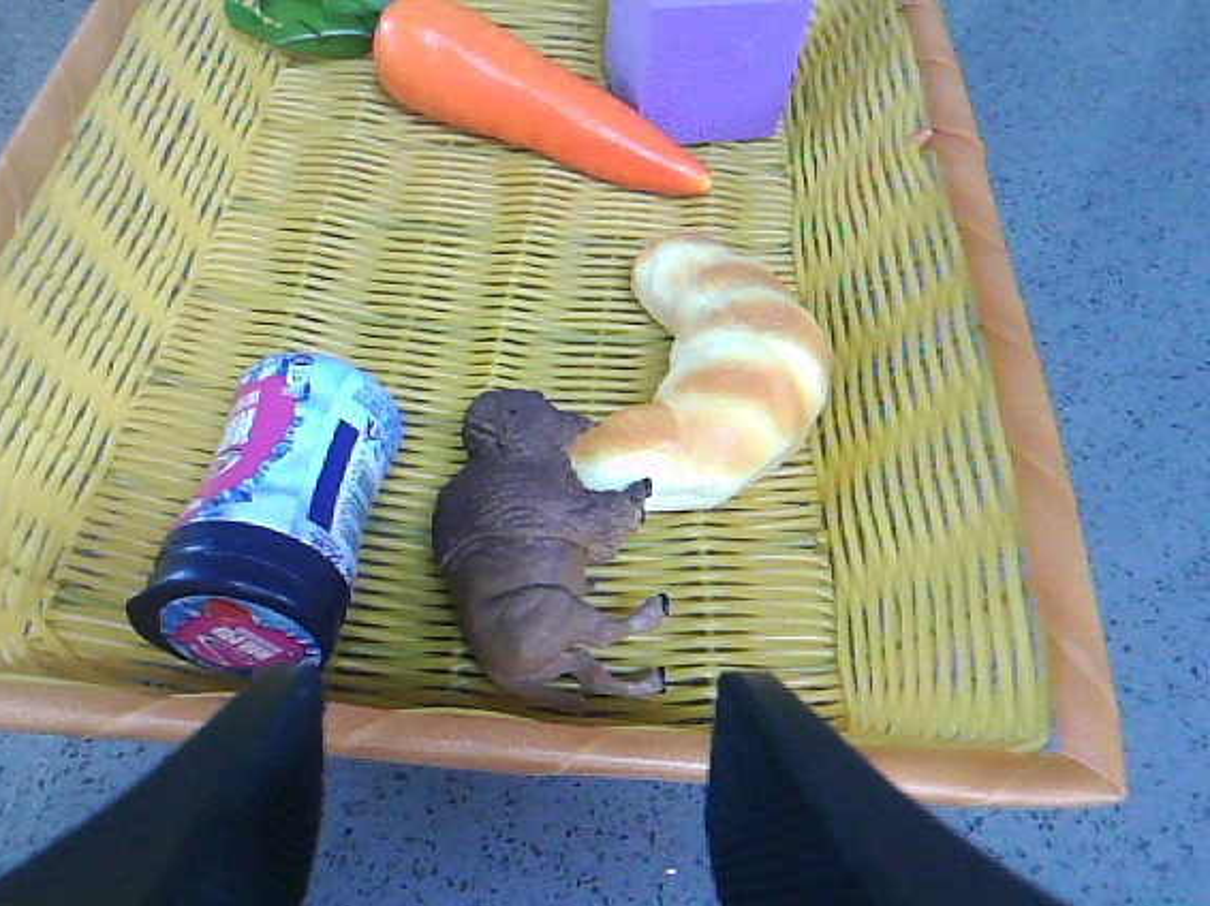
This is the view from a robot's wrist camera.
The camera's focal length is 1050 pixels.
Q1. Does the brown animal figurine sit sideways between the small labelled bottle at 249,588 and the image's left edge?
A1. no

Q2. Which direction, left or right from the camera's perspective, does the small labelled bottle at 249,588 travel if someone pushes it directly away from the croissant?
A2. left

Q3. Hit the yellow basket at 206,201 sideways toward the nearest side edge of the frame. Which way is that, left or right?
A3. left

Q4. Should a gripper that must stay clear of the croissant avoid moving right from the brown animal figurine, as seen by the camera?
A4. yes

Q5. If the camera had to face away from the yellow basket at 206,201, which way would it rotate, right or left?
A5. right

